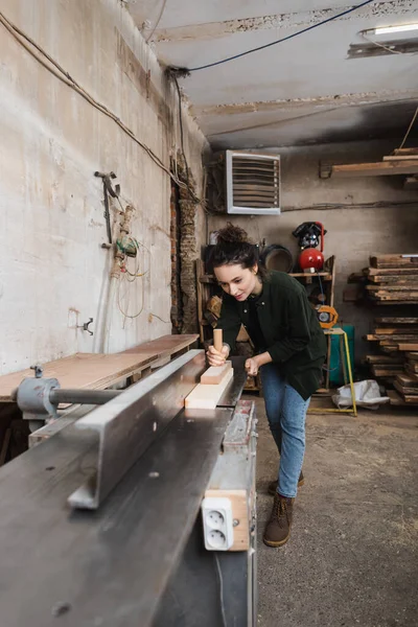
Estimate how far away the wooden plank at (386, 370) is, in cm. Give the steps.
Edge pixels: (371, 371), (402, 370)
Actual size ≈ 33.9 cm
Size in pixels = √((402 − 371)² + (371 − 370)²) = 31 px
Focal length ≈ 410 px
Depth = focal length × actual size / size in pixels = 410 × 33.9 / 31 = 448.4 cm
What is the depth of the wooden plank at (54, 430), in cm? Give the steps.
Edge pixels: (28, 447), (74, 418)
Actual size ≈ 13.7 cm
Size in pixels = √((74 − 28)² + (447 − 418)²) = 54 px
Depth = focal length × actual size / size in pixels = 410 × 13.7 / 54 = 104.0 cm
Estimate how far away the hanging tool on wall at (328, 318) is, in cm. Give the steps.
Edge pixels: (327, 305), (327, 329)
Actual size ≈ 24.7 cm
Size in pixels = 329 − 305 = 24 px
Depth = focal length × actual size / size in pixels = 410 × 24.7 / 24 = 422.0 cm
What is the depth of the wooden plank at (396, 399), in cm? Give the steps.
Edge pixels: (386, 390), (405, 405)
Actual size ≈ 23.4 cm
Size in pixels = √((405 − 386)² + (405 − 390)²) = 24 px
Depth = focal length × actual size / size in pixels = 410 × 23.4 / 24 = 399.8 cm
